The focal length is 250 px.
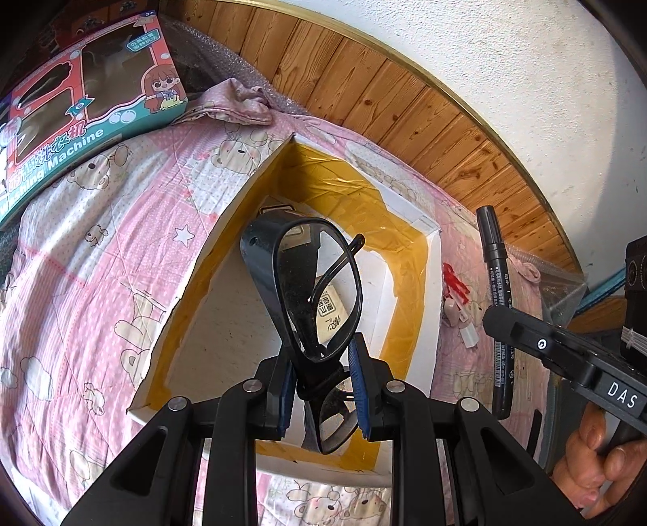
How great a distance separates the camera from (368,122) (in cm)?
45.0

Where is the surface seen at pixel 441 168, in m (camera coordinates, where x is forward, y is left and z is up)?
(0.503, -0.281, 0.250)

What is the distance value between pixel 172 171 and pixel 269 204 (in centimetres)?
15.8

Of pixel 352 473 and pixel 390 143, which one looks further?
pixel 390 143

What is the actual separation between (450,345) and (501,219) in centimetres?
43.9

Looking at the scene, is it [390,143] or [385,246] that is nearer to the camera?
[385,246]

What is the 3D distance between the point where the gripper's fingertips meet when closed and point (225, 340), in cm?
16.4

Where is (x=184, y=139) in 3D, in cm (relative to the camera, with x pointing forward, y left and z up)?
(30.4, 21.7, 21.1)

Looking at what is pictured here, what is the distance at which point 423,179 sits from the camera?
52.6cm

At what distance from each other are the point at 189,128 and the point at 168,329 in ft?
1.07

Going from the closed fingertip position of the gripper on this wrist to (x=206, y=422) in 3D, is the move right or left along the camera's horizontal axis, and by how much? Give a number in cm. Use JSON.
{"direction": "left", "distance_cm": 3.6}

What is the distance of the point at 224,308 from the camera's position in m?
0.26

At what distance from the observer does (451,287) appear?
0.45 metres

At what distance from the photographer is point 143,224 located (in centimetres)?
25.0

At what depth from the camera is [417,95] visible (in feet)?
1.21

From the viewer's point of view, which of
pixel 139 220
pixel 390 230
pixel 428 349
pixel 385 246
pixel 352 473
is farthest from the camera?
pixel 385 246

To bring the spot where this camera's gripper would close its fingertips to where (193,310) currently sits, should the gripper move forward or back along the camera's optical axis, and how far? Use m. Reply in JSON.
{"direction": "forward", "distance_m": 0.091}

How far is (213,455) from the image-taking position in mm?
46

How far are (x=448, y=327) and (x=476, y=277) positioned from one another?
0.20m

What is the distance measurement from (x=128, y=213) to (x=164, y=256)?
0.289 feet

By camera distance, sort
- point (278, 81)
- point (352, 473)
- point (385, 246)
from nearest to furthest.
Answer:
point (352, 473)
point (385, 246)
point (278, 81)

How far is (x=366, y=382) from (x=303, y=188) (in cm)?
27.9

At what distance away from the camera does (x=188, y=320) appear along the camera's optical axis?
0.711 feet

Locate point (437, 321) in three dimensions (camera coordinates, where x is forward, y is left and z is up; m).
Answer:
(0.229, -0.115, -0.047)

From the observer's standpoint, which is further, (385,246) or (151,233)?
(385,246)

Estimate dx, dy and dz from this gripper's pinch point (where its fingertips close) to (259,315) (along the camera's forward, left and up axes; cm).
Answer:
(14.6, 7.3, -1.2)

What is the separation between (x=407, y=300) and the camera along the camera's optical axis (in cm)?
29.6
